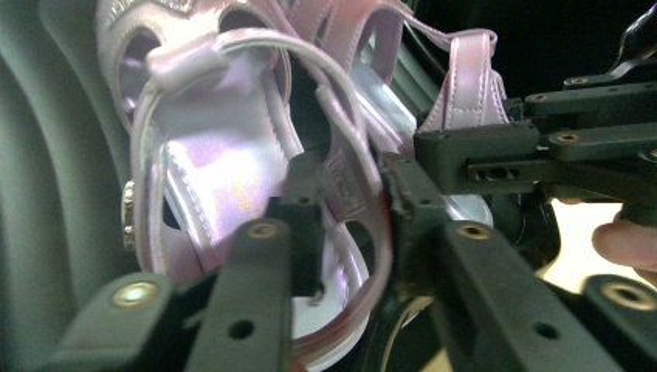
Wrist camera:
Measured from the camera, the spot at pixel x=106, y=182 is 0.127 meters away.
Of the spot at pixel x=388, y=158 and the spot at pixel x=237, y=335, the shallower in depth is the spot at pixel x=237, y=335.
The camera is separated from the spot at pixel x=429, y=93 by 0.238 meters.
